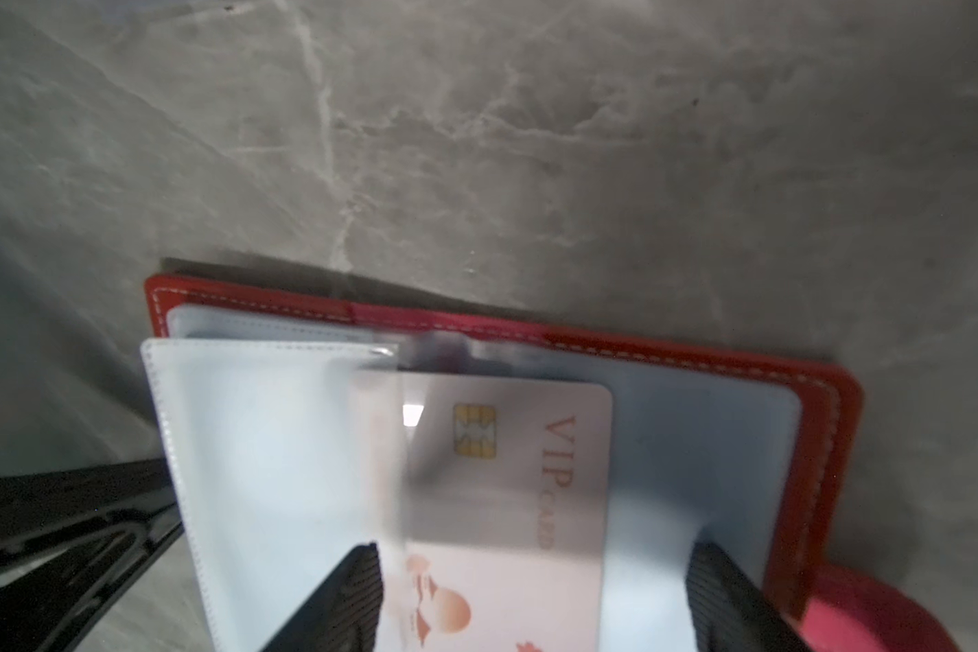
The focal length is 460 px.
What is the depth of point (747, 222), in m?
0.081
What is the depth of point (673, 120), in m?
0.079
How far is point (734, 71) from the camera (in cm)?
7.5
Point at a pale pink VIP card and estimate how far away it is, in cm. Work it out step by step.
Location: (503, 502)
Edges: (405, 541), (603, 554)
Span in the image = √((603 − 405)² + (554 − 541)²) = 198 px
Real span ≈ 4.5 cm
Depth = focal length × real span ÷ span in the image = 460 × 4.5 ÷ 198 = 10.5 cm
